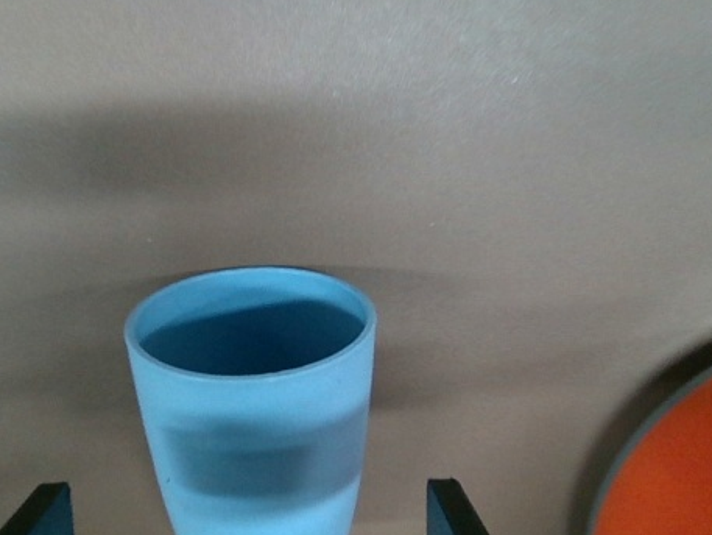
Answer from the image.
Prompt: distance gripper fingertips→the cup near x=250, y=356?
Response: 0.065 meters away.

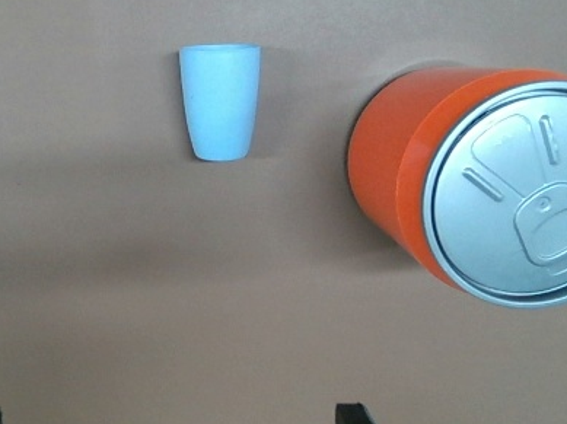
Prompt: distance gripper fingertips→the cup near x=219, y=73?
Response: 0.369 meters away.

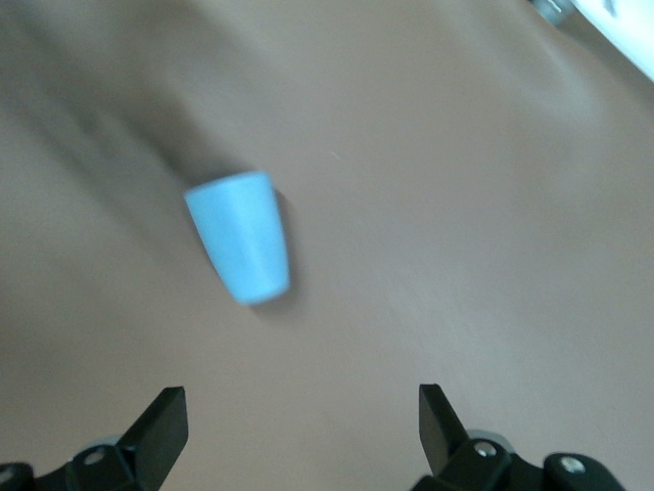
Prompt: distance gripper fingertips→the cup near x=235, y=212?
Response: 0.206 meters away.

